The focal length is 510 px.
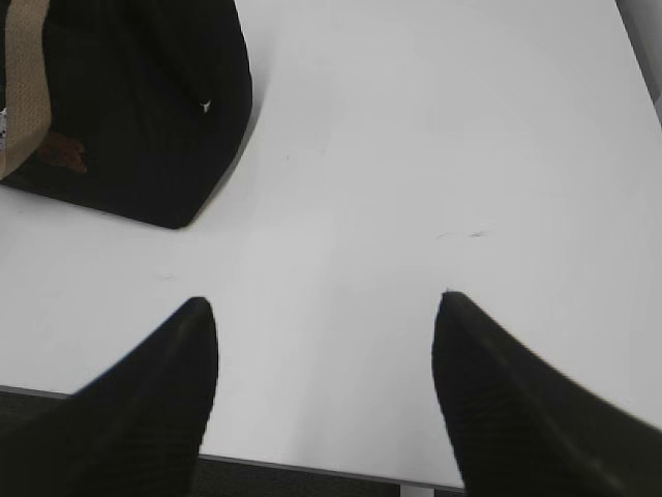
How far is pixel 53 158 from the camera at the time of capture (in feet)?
1.152

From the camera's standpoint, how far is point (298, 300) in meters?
0.363

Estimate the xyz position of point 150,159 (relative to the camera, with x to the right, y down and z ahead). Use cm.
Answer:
(-12.5, -4.8, 34.8)

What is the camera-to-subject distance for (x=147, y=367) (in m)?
0.086

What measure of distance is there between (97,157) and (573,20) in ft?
1.562

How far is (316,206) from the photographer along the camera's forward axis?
40.5 centimetres

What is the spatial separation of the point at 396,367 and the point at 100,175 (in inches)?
9.56

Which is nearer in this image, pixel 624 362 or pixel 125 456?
pixel 125 456

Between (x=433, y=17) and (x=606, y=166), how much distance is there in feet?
0.760

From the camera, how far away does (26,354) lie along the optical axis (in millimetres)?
342

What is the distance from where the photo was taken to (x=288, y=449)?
31.2 cm

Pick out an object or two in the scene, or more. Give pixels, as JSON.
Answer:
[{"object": "black bag", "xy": [136, 104]}]

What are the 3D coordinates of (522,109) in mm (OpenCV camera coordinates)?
(171, -109, 461)

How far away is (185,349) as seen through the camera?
0.309ft

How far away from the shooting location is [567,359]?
342 mm

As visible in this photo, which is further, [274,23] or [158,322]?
[274,23]

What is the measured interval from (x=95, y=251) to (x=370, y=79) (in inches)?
11.16
